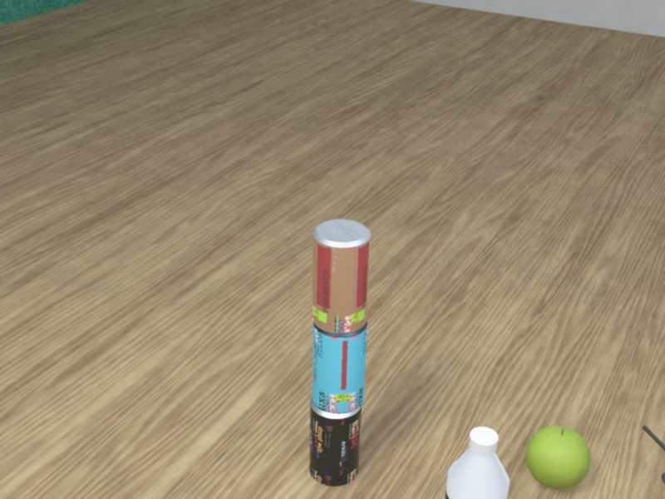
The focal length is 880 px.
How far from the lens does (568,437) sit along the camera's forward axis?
1.137 meters

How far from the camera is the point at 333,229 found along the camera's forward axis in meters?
1.004

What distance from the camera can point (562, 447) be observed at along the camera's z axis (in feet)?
3.693

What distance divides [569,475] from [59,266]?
1.002 metres

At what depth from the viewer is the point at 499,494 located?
95.5cm

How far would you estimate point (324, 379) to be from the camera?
1.074 m

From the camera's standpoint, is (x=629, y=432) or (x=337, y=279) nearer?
(x=337, y=279)

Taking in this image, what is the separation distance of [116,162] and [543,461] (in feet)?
4.337

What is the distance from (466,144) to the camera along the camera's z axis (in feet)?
7.318

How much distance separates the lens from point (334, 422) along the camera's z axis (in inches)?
43.28

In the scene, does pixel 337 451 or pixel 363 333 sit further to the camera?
pixel 337 451

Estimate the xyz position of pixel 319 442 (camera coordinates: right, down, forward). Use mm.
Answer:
(-16, 245, 1123)

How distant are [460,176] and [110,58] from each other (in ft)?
4.398

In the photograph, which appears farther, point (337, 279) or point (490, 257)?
point (490, 257)

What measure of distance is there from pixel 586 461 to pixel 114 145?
145.4 centimetres

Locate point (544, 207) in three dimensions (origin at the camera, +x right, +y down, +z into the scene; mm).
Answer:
(462, -91, 1915)

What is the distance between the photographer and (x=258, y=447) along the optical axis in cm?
122.0
